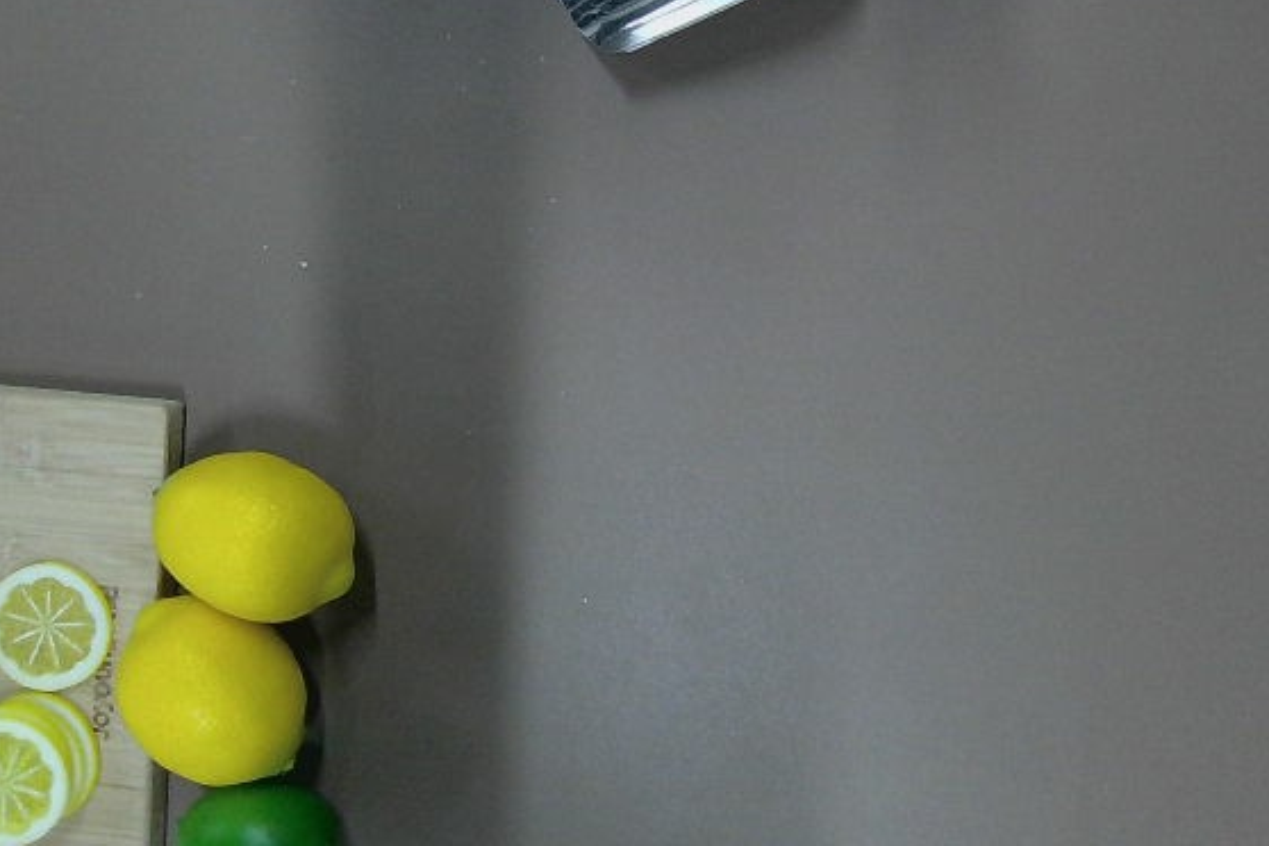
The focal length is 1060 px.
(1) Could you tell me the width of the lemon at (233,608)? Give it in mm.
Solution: 81
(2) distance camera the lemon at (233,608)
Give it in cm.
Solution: 43.8
